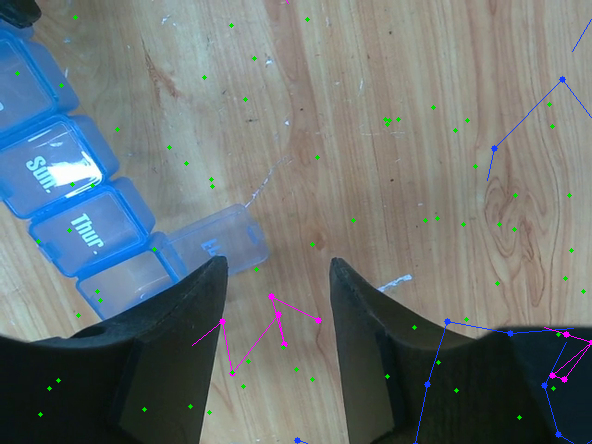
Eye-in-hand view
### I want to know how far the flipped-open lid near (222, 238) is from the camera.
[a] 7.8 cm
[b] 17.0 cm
b

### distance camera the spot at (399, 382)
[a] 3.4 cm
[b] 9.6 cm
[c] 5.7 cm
c

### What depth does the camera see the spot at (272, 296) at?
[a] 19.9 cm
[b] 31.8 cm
a

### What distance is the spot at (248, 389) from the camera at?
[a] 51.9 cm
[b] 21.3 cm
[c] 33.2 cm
b

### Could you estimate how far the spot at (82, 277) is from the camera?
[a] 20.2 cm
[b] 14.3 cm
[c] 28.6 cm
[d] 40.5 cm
b

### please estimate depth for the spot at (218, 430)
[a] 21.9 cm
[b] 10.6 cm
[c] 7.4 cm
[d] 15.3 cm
a

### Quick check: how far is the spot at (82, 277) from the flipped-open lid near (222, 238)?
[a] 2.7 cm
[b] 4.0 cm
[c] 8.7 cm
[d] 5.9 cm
d

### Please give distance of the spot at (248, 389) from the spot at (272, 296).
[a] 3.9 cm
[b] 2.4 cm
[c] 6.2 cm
c

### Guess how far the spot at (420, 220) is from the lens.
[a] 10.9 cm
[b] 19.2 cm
b

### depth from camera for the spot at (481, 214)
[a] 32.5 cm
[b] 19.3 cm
b

